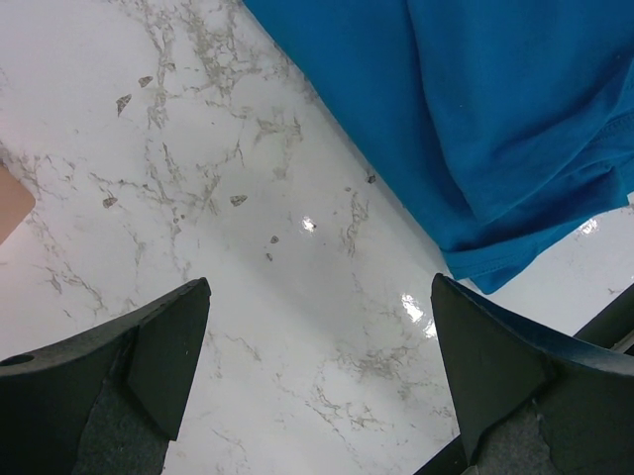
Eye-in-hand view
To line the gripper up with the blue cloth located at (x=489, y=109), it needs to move 3.7in to the right.
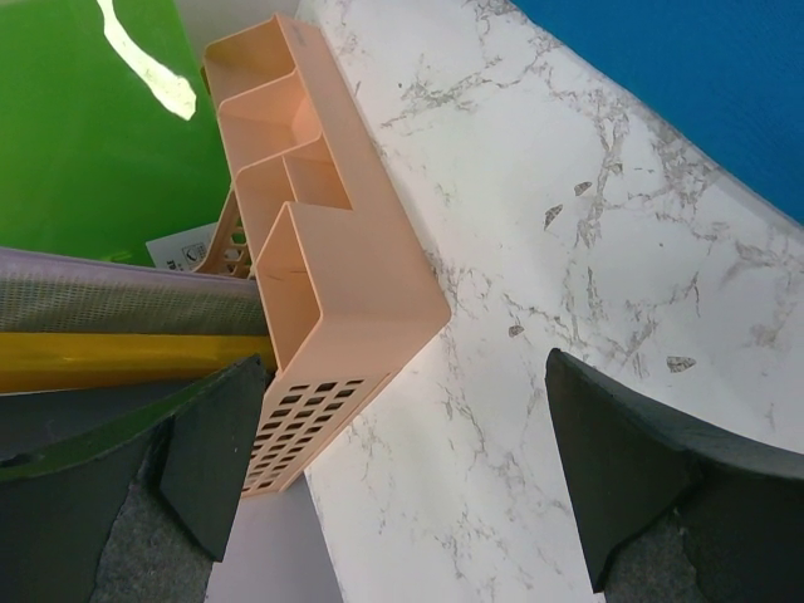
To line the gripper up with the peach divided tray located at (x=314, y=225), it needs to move 2.1in to the left.
